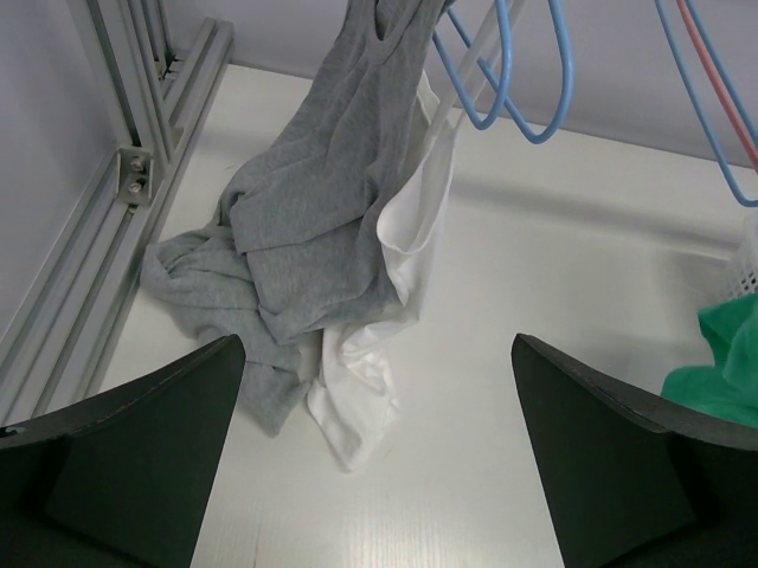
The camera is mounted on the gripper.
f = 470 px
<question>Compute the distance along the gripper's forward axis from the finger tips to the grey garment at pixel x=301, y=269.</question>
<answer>188 millimetres</answer>
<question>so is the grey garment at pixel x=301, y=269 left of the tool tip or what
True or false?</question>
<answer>true</answer>
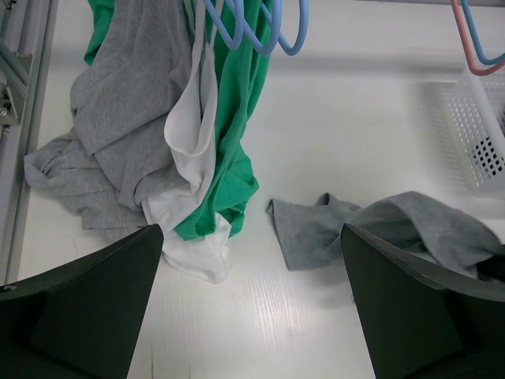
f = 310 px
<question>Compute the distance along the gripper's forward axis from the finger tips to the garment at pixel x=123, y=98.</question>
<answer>225 millimetres</answer>
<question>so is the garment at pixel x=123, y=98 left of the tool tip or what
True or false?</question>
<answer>true</answer>
